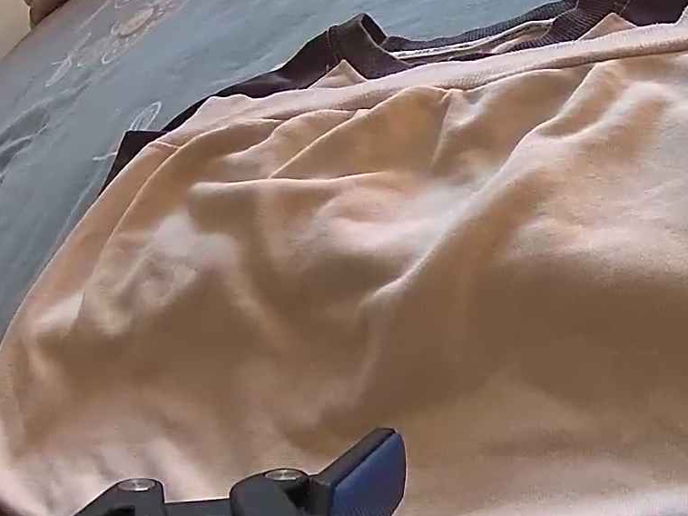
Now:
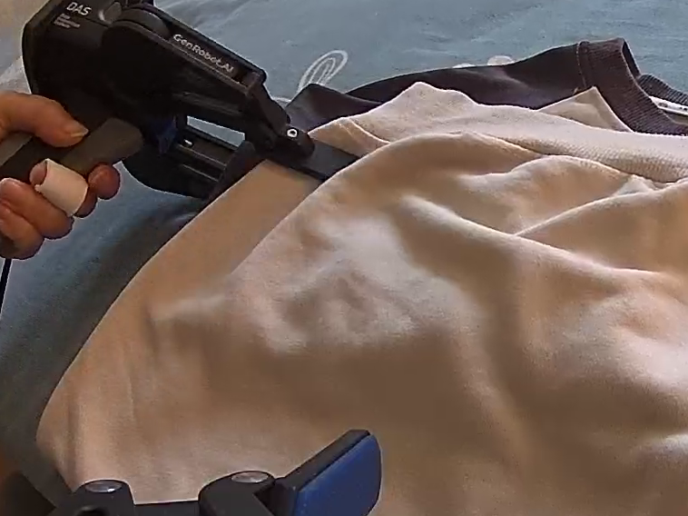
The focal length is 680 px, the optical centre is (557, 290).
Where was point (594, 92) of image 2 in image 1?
[343, 63]
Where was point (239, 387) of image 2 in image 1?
[92, 375]
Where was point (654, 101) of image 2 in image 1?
[393, 54]
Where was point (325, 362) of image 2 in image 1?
[144, 329]
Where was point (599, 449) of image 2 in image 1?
[334, 318]
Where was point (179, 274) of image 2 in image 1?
[41, 308]
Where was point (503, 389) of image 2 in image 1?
[261, 297]
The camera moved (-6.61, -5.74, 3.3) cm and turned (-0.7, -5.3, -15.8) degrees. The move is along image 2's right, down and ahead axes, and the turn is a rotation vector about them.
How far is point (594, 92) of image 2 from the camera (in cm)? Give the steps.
In image 1: (343, 63)
Lens distortion: too large to triangulate
Depth ~ 33.3 cm
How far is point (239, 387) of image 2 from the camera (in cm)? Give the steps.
In image 1: (92, 375)
Lens distortion: too large to triangulate
Depth ~ 23.8 cm
